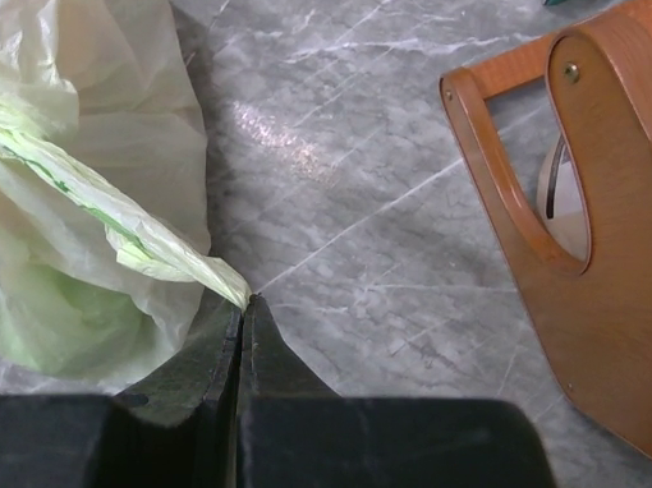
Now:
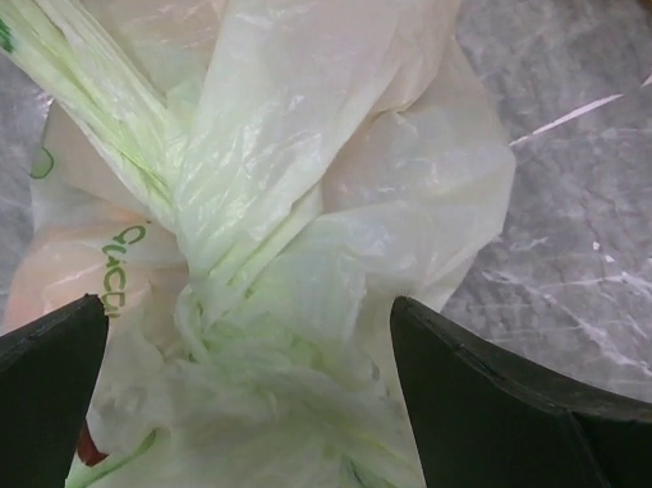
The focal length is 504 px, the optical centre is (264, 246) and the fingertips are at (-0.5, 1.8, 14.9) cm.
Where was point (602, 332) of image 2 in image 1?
[414, 40]
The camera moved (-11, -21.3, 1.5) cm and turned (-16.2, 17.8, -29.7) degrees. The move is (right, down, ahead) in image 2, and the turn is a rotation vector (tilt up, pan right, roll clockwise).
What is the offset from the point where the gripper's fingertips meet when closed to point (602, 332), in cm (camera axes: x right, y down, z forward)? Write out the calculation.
Same point in image 1: (414, 40)
Lens distortion: small
Corrected for the turn = (414, 40) rotated by (16.2, -17.8, 29.7) degrees = (393, -47)
Parallax in y = -47 - 332 = -379 px
Pixels from centre = -47 - 246 = -293 px
Depth = (focal length * move down - pixels from centre * move ahead) / parallax = (504 * (-21.3) - (-293) * 1.5) / (-379) = (-10735.2 - (-439.5)) / (-379) = -10295.7 / (-379) = 27.2 cm
Right of the camera ~ 18.5 cm
Down from the camera ~ 4.7 cm
Offset = (right, down, depth) - fingertips = (18.5, 4.7, 27.2) - (-0.5, 1.8, 14.9) = (19.0, 2.9, 12.3) cm
Between the fingers? no
